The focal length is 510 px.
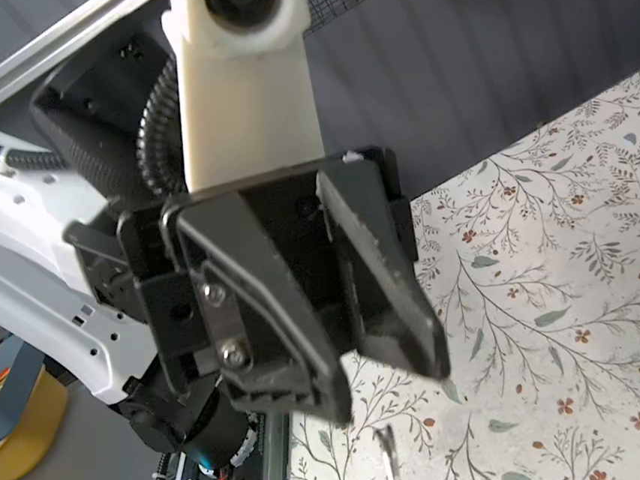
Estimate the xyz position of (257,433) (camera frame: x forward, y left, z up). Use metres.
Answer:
(0.549, 0.060, -0.189)

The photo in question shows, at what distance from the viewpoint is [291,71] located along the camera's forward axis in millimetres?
178

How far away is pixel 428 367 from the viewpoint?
0.126 metres

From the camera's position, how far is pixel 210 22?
0.154m

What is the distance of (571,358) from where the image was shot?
0.394m

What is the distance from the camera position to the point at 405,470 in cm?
42.3

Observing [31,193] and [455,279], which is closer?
[31,193]

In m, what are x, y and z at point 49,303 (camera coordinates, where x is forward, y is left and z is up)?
(0.448, 0.209, -0.047)

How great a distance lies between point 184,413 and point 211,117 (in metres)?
0.365

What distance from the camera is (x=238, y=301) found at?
0.536ft

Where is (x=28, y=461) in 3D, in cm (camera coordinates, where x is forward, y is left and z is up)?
(77.0, 38.5, -28.3)

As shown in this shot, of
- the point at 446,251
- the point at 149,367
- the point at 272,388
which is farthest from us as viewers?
the point at 446,251

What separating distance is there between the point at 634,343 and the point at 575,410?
0.070 meters

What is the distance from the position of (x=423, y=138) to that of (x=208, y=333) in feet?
1.943

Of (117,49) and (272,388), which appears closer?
(272,388)

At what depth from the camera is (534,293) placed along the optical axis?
46.1cm

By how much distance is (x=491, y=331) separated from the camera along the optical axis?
463 millimetres

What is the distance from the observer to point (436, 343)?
11.9 cm

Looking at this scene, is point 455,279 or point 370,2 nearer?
point 455,279

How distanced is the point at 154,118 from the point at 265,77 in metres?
0.072

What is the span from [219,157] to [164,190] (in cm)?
5.9

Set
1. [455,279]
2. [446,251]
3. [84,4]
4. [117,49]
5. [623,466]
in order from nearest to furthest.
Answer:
[117,49]
[623,466]
[455,279]
[446,251]
[84,4]

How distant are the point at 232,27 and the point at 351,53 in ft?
1.729
